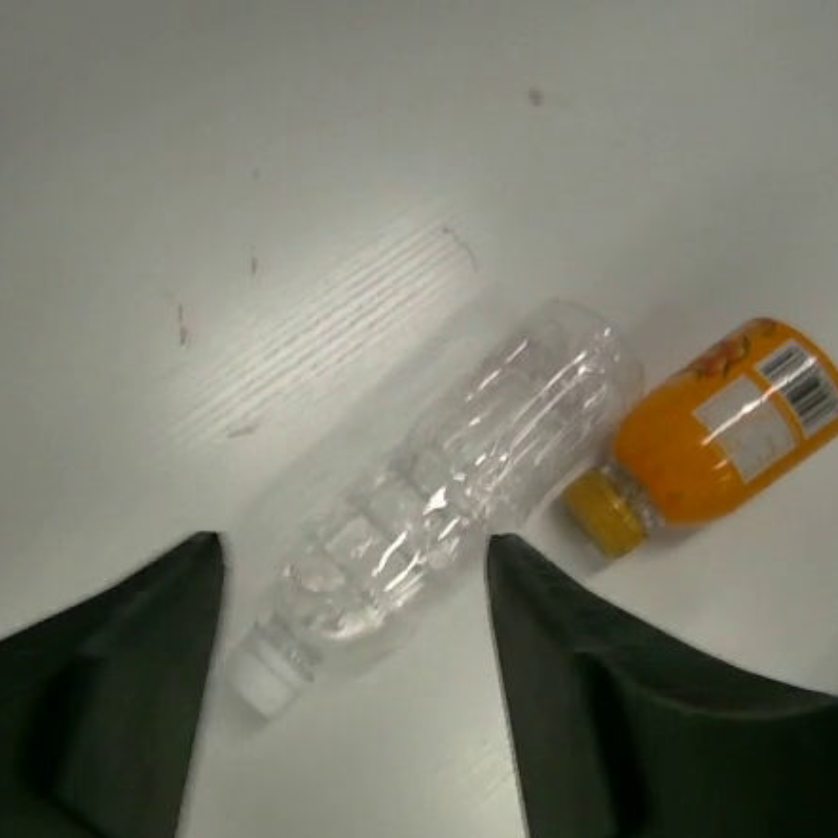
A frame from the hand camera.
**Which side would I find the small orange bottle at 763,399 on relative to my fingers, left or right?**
From what I can see, right.

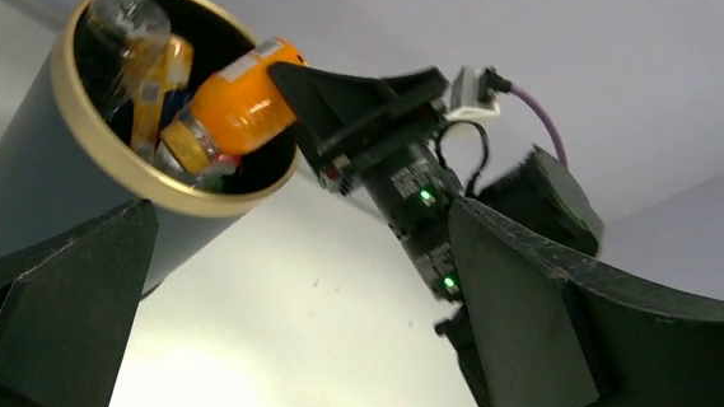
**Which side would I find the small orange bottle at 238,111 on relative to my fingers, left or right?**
From what I can see, left.

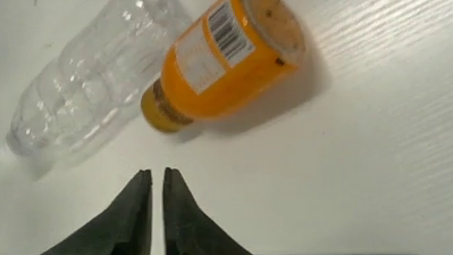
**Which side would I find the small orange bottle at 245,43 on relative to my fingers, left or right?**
From what I can see, right.

